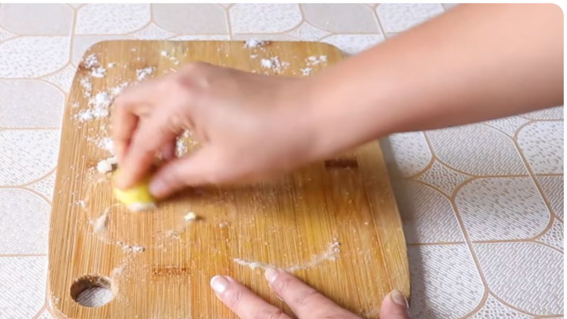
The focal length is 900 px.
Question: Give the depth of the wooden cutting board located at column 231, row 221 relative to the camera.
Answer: roughly 64.4 cm

